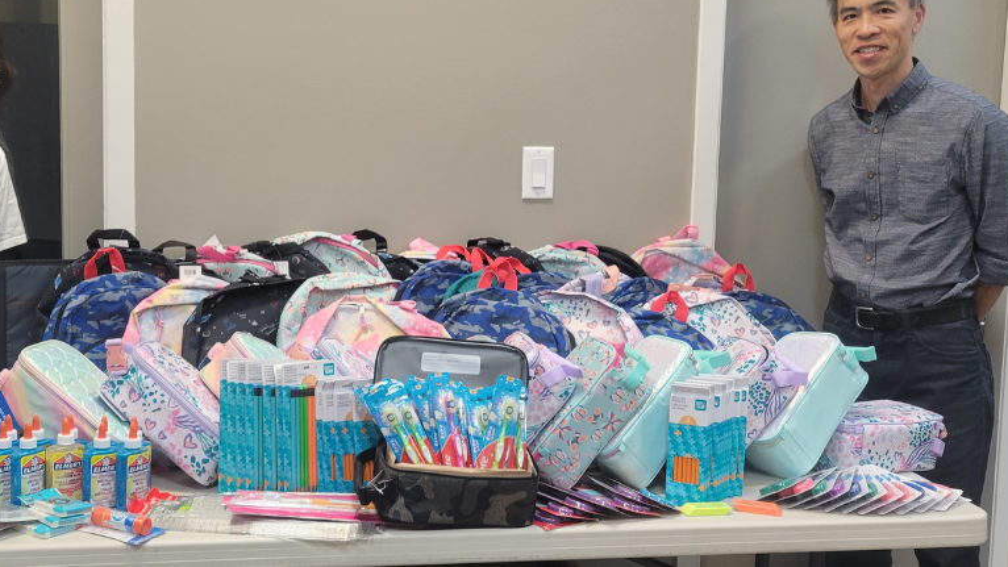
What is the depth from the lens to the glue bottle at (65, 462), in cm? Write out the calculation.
Edge pixels: (69, 414), (66, 496)
Physical span across the view ≈ 14.2 cm
Apparent span = sqrt((69 - 66)^2 + (496 - 414)^2) = 82 px
Focal length ≈ 850 px
Depth = focal length * physical span / apparent span = 850 * 14.2 / 82 = 147.2 cm
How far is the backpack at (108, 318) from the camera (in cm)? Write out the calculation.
Edge pixels: (149, 274), (88, 359)
Physical span across the view ≈ 25.6 cm
Apparent span = sqrt((149 - 88)^2 + (359 - 274)^2) = 105 px
Depth = focal length * physical span / apparent span = 850 * 25.6 / 105 = 207.2 cm
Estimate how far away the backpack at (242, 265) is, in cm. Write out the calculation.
Edge pixels: (196, 261), (275, 267)
Physical span across the view ≈ 21.7 cm
Apparent span = sqrt((275 - 196)^2 + (267 - 261)^2) = 79 px
Depth = focal length * physical span / apparent span = 850 * 21.7 / 79 = 233.5 cm
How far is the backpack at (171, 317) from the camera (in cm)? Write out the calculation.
Edge pixels: (127, 353), (227, 282)
Physical span across the view ≈ 29.3 cm
Apparent span = sqrt((227 - 127)^2 + (353 - 282)^2) = 123 px
Depth = focal length * physical span / apparent span = 850 * 29.3 / 123 = 202.5 cm
